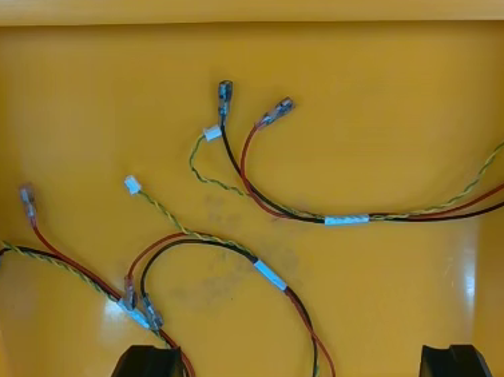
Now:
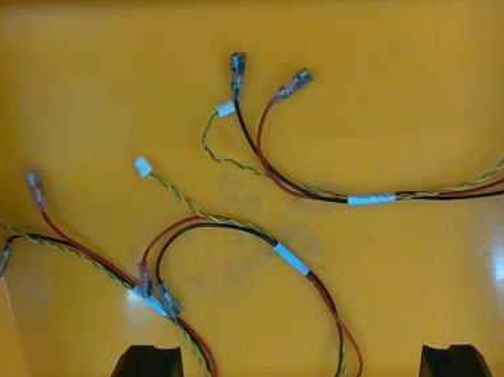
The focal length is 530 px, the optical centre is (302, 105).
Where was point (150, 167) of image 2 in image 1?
[139, 186]
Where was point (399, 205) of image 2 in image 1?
[371, 226]
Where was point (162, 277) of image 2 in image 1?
[146, 290]
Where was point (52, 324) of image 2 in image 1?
[37, 335]
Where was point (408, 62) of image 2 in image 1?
[383, 94]
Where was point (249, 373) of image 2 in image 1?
out of view
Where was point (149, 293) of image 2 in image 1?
[133, 306]
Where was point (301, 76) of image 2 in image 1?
[284, 105]
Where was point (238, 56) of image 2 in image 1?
[226, 84]
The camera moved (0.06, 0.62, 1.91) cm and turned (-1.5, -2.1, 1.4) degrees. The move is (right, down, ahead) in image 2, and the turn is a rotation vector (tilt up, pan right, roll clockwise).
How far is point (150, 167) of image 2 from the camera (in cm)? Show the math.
In image 1: (139, 186)
Lens distortion: small
Corrected for the turn = (139, 186) rotated by (1.5, 2.1, -1.4) degrees = (162, 175)
Disparity in x = 162 - 150 = 12 px
Pixels from centre = 162 - 302 = -140 px
Depth = (focal length * move right - pixels from centre * move ahead) / disparity = (530 * 0.06 - (-140) * 1.91) / 12 = (31.8 - (-267.4)) / 12 = 299.2 / 12 = 24.9 cm
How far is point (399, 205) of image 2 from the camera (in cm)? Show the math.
In image 1: (371, 226)
Lens distortion: small
Corrected for the turn = (371, 226) rotated by (1.5, 2.1, -1.4) degrees = (393, 210)
Disparity in x = 393 - 399 = -6 px, too small to triangulate
Depth ~ 27.1 cm
